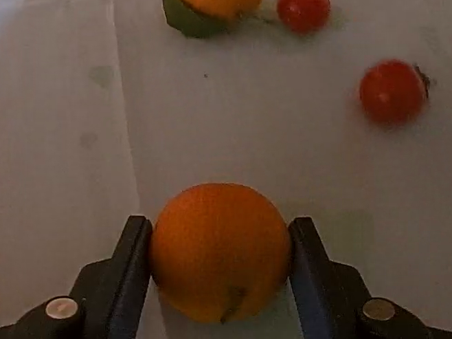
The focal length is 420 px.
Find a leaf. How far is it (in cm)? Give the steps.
Pixel: (192, 23)
Endpoints: (163, 4), (215, 35)
Apparent size = sqrt((215 - 163)**2 + (35 - 4)**2) = 61 px
Real size ~ 2.8 cm
Distance = focal length * real size / apparent size = 420 * 2.8 / 61 = 19.3 cm
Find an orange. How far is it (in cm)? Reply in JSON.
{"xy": [219, 249], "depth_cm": 9.5}
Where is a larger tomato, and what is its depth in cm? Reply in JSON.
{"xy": [394, 88], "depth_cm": 15.8}
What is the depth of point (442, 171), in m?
0.156
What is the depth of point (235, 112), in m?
0.170
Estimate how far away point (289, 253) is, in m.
0.103
